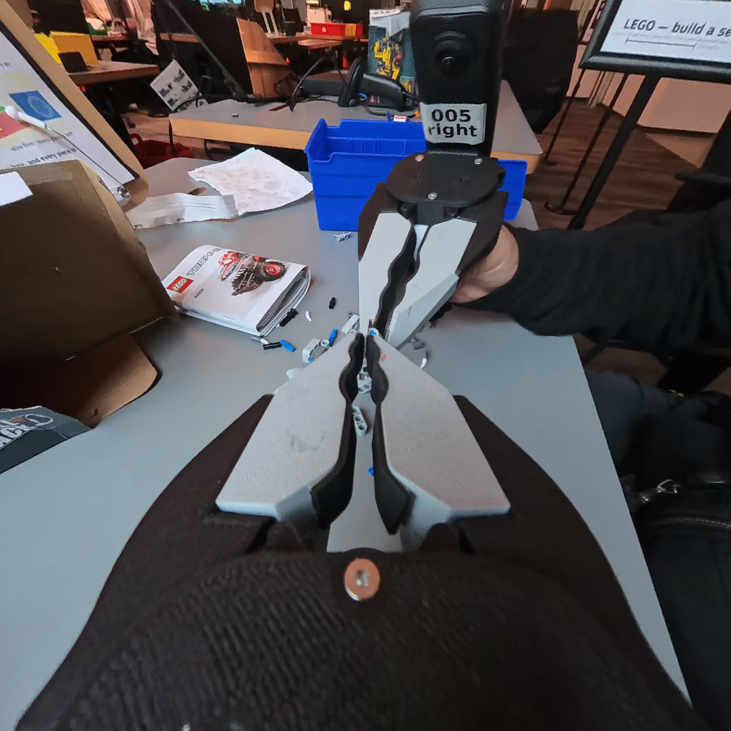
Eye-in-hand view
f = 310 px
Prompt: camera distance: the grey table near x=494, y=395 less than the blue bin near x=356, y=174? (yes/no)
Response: yes

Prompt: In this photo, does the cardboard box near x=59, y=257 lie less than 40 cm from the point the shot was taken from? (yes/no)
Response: yes

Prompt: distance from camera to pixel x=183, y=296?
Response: about 30.8 cm

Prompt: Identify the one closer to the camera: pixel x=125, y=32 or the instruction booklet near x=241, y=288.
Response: the instruction booklet near x=241, y=288

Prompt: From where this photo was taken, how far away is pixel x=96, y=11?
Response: about 344.6 cm

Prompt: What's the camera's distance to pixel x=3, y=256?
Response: about 20.9 cm

